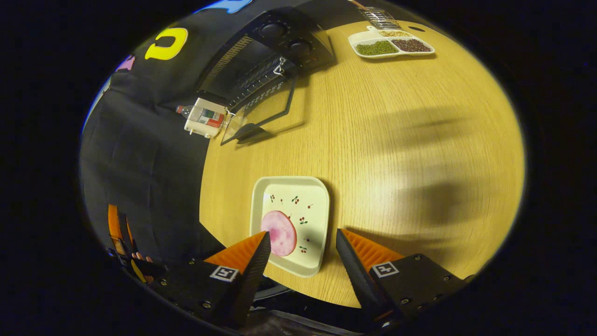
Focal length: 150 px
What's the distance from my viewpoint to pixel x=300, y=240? about 0.178 m
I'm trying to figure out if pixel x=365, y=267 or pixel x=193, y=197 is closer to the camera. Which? pixel x=365, y=267
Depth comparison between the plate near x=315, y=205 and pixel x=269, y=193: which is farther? pixel x=269, y=193
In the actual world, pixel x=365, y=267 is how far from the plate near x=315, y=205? about 0.111 m
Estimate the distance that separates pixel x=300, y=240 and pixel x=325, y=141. about 0.153 m
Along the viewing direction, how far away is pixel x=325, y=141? about 0.194 m
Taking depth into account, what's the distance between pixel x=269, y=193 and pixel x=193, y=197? about 0.693 m
